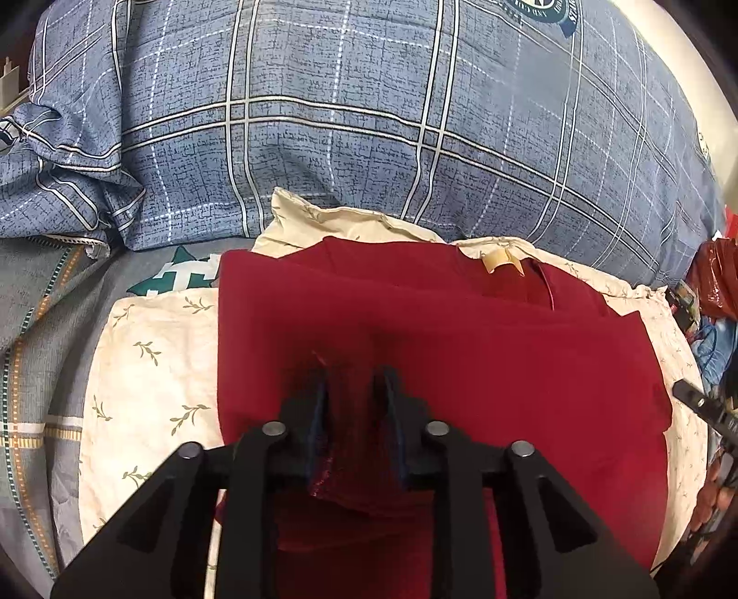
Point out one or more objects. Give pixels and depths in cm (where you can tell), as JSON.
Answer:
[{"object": "grey striped sheet", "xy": [41, 346]}, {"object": "cream leaf-print pillow", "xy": [152, 368], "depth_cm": 12.9}, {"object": "blue plaid quilt", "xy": [369, 115], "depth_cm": 17.2}, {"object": "tan neck label", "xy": [498, 260], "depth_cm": 21.2}, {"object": "dark red garment", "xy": [460, 359], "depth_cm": 13.9}]

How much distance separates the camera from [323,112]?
16.7 cm

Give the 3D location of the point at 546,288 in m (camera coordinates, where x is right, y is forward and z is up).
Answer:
(0.173, 0.214, 0.011)

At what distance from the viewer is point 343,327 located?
130mm

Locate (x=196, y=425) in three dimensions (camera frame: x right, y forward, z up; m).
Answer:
(-0.079, 0.116, -0.063)

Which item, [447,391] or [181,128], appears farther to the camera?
[181,128]

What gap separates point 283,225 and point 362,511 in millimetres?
196

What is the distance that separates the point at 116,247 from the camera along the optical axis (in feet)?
0.60

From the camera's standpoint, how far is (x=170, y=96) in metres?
0.14

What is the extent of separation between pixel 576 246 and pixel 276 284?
13.37 inches

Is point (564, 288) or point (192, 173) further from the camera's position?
point (564, 288)

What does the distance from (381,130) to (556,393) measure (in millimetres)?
213

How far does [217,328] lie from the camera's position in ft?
0.50

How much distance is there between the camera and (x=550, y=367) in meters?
0.15

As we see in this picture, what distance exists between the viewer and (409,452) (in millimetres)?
71

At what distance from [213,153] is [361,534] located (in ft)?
0.82

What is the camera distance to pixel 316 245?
0.18 m

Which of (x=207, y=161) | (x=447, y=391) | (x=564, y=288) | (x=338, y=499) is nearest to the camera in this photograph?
(x=338, y=499)
